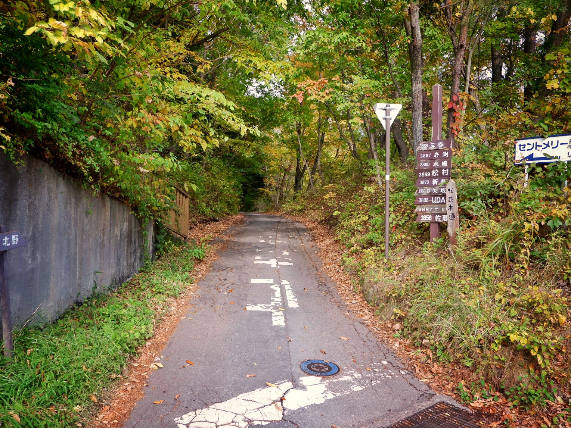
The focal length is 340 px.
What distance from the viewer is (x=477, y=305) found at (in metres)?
4.42

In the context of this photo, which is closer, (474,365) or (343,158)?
(474,365)

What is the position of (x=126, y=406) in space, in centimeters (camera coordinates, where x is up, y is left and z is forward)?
(-197, 162, 348)

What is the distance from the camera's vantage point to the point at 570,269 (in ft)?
13.8

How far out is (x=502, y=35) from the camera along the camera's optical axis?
11682mm

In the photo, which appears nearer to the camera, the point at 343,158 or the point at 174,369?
the point at 174,369

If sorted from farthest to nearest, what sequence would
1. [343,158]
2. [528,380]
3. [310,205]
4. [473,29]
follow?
[343,158] > [310,205] > [473,29] > [528,380]

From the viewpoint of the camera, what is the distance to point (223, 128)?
62.4ft

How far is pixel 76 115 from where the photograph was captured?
4.34 m

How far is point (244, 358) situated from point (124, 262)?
3.66m

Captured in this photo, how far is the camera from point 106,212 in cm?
601

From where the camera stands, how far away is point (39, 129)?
363cm

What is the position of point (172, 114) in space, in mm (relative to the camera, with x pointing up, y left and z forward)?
(1546, 1751, 5306)

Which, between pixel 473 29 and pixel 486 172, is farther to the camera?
pixel 473 29

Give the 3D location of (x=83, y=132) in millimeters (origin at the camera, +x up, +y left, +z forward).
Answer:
(1086, 2694, 4554)

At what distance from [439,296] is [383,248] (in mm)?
3112

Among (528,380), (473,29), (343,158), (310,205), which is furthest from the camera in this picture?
(343,158)

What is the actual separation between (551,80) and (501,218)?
238cm

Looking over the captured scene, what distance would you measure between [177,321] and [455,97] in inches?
290

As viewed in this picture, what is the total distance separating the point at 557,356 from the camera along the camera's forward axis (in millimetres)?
3636

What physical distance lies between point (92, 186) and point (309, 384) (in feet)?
14.0

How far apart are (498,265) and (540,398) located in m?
2.00

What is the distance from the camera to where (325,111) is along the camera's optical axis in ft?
59.6
